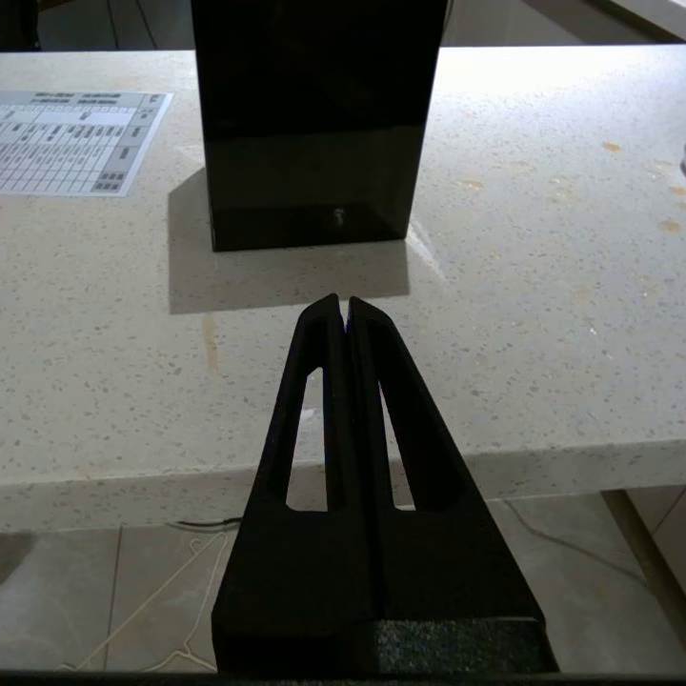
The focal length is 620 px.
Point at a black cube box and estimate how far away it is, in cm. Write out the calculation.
Location: (312, 65)
Edge pixels: (203, 125), (424, 125)
Span in pixels = 424 - 203 = 221 px
Physical span ≈ 12.9 cm
Depth = focal length × physical span / span in pixels = 620 × 12.9 / 221 = 36.2 cm
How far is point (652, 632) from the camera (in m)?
1.063
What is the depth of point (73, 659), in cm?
103.5
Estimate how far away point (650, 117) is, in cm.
59.5
